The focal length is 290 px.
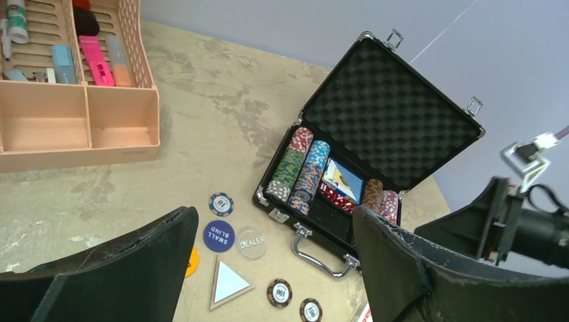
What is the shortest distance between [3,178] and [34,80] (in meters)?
0.150

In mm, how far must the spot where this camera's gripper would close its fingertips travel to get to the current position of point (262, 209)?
345

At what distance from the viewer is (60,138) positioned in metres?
0.361

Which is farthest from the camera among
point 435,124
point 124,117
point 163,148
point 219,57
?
point 219,57

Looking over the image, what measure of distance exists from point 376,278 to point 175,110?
0.473 m

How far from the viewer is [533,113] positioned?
66.3cm

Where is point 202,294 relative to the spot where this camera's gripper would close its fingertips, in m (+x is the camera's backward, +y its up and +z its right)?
(-0.228, -0.147, -0.106)

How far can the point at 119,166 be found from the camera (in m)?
0.404

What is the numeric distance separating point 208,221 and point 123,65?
0.291 metres

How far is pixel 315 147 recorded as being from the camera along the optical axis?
22.41 inches

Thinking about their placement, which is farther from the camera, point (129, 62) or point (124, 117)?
point (129, 62)

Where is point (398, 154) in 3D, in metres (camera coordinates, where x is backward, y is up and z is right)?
(-0.602, 0.019, 0.230)

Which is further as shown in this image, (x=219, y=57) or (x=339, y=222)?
(x=219, y=57)

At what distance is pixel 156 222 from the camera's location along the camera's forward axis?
4.47 inches

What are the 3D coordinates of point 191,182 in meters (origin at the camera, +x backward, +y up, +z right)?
(-0.447, -0.028, -0.151)

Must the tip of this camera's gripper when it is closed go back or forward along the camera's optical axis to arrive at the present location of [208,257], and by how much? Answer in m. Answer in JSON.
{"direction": "forward", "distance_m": 0.255}

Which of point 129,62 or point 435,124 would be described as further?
point 435,124

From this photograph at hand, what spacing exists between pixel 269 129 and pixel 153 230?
1.626ft

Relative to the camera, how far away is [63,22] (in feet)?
1.511

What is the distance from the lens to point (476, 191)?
0.761 meters

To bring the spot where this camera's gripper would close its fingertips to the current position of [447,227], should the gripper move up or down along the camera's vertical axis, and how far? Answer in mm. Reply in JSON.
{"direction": "down", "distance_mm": 55}

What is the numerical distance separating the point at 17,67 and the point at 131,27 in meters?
0.161

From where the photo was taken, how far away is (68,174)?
0.367 metres

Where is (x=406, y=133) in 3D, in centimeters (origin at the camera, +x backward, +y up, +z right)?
(-57.3, 6.0, 23.4)

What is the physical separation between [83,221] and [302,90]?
1.726 ft

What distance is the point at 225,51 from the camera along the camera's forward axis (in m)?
0.645

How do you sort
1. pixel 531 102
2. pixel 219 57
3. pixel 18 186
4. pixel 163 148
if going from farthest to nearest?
pixel 531 102
pixel 219 57
pixel 163 148
pixel 18 186
